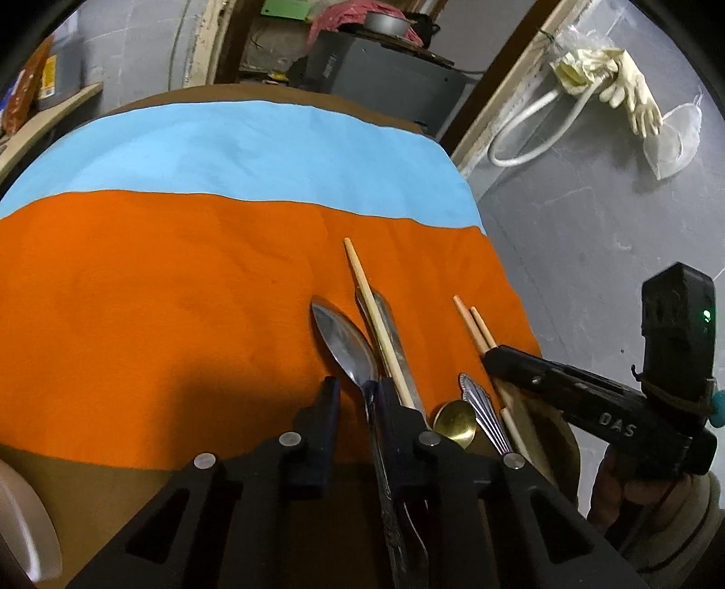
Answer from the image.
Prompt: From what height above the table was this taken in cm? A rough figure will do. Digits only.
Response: 12

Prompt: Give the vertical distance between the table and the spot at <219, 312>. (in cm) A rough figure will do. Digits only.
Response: 0

